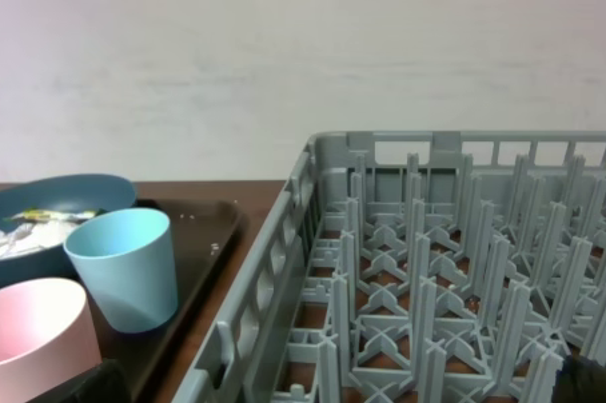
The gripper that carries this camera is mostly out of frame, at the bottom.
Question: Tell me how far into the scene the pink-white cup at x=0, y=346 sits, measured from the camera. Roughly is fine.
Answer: about 27 centimetres

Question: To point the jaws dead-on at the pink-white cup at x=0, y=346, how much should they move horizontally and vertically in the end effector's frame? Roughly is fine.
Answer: left by 21 centimetres, then down by 10 centimetres

